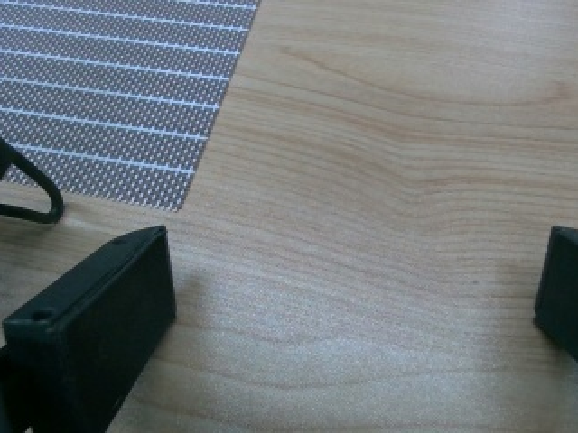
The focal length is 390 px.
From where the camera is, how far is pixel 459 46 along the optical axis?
0.446 ft

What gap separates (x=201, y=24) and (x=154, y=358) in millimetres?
118

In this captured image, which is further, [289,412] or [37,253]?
[37,253]

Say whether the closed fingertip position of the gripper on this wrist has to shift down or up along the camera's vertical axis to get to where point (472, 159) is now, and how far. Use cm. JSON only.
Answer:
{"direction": "up", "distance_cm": 2.4}

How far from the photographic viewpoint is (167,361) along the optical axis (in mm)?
95

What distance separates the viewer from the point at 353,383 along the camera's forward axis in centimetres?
8.9

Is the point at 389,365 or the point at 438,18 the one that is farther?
the point at 438,18

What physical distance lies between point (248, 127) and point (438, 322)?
0.079m

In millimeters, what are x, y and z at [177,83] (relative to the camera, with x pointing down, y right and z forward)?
(-45, -37, 135)

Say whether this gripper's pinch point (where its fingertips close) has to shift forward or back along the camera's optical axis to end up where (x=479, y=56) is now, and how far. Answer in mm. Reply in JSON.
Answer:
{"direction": "forward", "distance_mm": 22}

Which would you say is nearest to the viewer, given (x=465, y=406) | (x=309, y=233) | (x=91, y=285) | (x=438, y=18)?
(x=91, y=285)

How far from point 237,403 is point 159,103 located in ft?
0.311

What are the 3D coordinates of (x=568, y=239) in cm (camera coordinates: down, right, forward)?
(0.4, 5.3, 7.1)

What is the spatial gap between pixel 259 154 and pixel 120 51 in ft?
0.227

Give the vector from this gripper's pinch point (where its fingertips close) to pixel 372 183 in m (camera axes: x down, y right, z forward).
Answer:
(-0.016, 0.007, 0.001)

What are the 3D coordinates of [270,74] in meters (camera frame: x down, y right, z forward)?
(-0.048, -0.006, 0.135)

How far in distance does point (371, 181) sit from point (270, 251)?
3.6 cm

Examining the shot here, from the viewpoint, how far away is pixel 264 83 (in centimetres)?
13.3

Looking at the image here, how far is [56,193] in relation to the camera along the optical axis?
11.2cm

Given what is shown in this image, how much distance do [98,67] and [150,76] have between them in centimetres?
2.0

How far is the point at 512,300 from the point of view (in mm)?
94

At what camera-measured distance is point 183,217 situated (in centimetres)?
11.2

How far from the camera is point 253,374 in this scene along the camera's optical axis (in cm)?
9.2

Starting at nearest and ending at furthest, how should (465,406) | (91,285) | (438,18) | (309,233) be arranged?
(91,285), (465,406), (309,233), (438,18)

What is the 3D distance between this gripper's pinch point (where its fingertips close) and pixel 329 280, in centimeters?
1.6

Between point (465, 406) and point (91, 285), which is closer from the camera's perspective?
point (91, 285)

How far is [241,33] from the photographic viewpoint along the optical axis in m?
0.145
